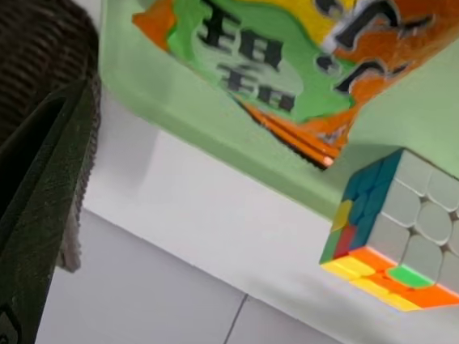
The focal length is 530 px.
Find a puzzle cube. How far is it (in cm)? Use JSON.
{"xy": [412, 215], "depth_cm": 24.7}
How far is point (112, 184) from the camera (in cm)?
56.6
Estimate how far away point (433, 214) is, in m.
0.251
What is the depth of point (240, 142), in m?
0.336
